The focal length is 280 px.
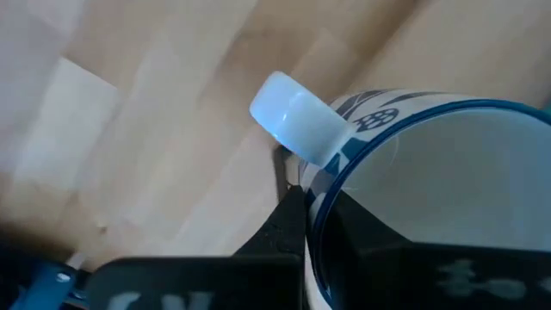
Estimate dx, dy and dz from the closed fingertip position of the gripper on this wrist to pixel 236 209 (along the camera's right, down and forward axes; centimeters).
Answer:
(-4.7, 3.1, 15.0)

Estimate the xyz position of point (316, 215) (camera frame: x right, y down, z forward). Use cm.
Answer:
(1.2, 1.8, 8.4)

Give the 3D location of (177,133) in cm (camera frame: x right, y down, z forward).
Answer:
(-7.9, -1.8, 22.5)

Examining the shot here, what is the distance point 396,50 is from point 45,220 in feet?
1.022

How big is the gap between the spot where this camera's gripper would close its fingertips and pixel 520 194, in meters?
0.087

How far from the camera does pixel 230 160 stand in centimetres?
23.9

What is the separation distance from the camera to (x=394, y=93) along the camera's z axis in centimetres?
11.0

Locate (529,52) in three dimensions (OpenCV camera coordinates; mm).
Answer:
(162, -67, 177)

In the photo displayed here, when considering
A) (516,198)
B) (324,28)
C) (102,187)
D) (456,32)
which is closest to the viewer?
(516,198)

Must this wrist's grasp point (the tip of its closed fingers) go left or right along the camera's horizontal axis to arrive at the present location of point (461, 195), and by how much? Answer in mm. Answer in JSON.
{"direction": "right", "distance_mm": 73}

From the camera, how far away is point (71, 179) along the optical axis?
0.231 meters

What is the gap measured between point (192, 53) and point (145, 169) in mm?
104

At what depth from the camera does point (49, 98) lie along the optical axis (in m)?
0.204

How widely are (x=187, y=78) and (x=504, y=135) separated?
19.1 cm

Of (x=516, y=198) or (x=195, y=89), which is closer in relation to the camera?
(x=516, y=198)

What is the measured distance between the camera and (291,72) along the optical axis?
215mm

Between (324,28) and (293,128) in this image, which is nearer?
(293,128)

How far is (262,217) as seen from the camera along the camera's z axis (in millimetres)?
266

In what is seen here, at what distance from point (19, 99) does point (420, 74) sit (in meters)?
0.281

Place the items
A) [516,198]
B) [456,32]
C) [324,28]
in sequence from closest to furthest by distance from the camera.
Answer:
[516,198], [456,32], [324,28]

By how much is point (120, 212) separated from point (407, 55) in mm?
258

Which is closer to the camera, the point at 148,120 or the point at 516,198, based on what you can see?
the point at 516,198

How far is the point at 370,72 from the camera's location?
7.02 inches

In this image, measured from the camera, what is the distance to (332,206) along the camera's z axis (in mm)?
85

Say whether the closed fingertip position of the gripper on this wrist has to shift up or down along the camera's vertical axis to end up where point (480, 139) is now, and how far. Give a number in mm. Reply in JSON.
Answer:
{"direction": "up", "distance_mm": 25}

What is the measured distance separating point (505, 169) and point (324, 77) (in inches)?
5.41

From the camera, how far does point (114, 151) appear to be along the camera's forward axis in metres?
0.226
